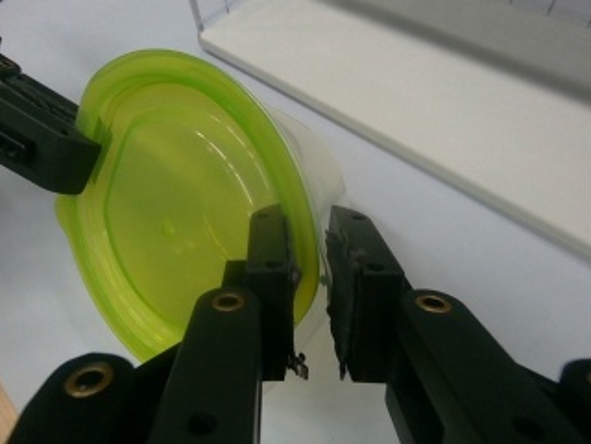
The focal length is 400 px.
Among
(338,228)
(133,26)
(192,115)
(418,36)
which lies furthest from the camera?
(133,26)

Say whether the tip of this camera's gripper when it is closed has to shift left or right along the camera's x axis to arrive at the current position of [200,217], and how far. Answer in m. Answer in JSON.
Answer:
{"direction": "left", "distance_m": 0.032}

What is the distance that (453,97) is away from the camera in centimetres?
24.4

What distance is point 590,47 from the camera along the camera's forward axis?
0.844ft

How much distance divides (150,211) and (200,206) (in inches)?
0.86

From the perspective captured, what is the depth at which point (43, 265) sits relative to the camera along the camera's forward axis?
212 millimetres

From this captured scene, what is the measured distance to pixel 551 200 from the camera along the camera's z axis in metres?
0.203

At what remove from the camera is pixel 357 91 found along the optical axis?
253 mm

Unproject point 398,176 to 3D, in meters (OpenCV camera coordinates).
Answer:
(0.057, -0.026, 0.231)

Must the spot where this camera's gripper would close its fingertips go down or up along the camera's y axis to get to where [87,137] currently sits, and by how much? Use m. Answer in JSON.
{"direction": "up", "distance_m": 0.036}

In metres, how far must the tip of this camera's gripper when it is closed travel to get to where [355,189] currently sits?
0.123

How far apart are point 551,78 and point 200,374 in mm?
273

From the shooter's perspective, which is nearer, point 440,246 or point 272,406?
point 272,406

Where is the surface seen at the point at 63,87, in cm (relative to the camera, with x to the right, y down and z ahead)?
(-17.7, -10.3, 29.3)

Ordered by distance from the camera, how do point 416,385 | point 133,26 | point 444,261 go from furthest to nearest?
point 133,26
point 444,261
point 416,385

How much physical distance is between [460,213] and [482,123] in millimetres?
56

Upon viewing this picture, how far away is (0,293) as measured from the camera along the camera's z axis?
0.204m

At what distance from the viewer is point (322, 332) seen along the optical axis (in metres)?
0.186

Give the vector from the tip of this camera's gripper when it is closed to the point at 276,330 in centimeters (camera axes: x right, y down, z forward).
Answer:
(-0.4, 1.2, -3.6)

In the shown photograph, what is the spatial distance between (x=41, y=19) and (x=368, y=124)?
321 millimetres

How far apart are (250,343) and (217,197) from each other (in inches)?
2.84

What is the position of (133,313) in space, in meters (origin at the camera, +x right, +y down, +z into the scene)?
(-0.062, 0.035, 0.150)

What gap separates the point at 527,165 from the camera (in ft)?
0.705

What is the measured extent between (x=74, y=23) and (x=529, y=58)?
35.6 cm

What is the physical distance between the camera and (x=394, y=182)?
0.229 metres

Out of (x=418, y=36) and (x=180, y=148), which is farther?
(x=418, y=36)

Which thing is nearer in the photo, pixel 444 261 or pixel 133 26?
pixel 444 261
